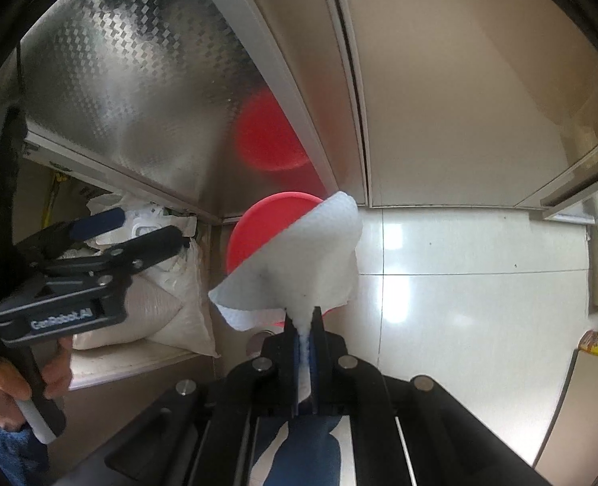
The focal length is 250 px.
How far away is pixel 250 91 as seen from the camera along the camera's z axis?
0.565 feet

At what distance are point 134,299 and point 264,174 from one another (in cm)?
37.6

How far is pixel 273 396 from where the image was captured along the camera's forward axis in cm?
6.4

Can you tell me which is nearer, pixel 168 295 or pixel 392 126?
pixel 392 126

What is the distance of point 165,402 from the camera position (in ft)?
0.172

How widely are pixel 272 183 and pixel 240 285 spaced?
0.272m

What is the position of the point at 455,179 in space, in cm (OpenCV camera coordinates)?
(24.0, -10.1, 31.4)

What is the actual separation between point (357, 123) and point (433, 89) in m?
0.083

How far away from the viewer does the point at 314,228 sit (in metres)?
0.133

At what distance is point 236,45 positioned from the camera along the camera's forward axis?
0.121 metres

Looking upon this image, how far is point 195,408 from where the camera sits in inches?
2.14

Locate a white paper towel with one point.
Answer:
(300, 267)

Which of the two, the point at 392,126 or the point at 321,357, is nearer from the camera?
the point at 321,357

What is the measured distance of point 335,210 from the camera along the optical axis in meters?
0.139

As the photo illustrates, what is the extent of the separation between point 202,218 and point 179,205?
0.104 metres

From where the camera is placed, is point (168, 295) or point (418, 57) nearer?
point (418, 57)

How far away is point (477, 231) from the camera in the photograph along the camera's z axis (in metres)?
0.478

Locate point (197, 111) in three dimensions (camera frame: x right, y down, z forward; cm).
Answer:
(-9.5, -12.4, 19.2)
